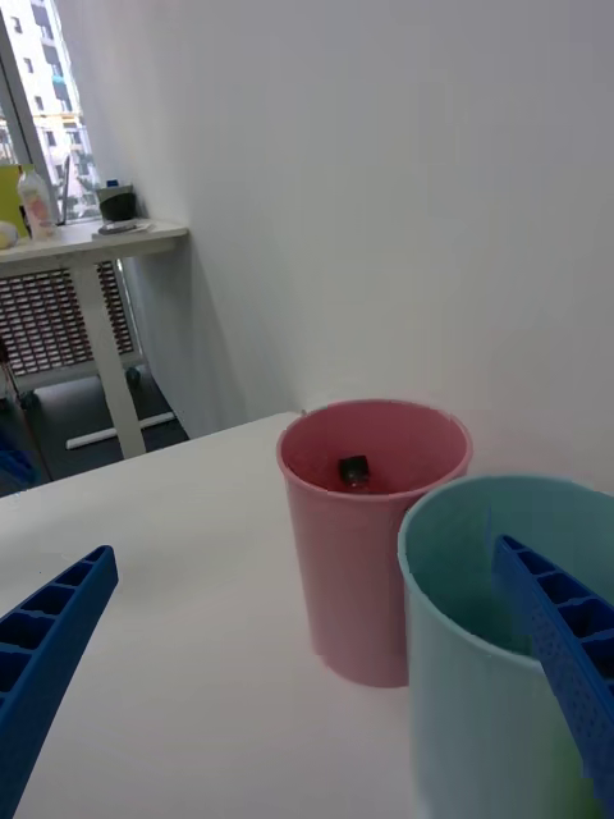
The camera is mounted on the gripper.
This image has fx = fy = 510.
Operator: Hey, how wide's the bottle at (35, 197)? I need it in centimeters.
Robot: 7.0 cm
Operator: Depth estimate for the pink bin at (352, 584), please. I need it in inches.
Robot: 16.1 in
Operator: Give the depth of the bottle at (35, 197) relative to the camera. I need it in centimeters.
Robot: 140.7 cm
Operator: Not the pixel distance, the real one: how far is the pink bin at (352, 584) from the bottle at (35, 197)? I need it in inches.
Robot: 58.2 in
